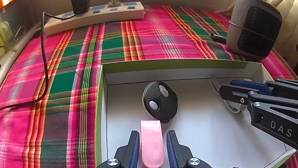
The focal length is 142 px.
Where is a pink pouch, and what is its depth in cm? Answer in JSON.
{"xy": [151, 145], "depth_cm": 10.8}
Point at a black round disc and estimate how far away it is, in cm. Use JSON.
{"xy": [160, 101], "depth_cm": 13.6}
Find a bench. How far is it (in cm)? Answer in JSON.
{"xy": [115, 43], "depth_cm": 22.6}
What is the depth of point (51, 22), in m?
0.249
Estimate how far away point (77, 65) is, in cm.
19.1
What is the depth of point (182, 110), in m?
0.157
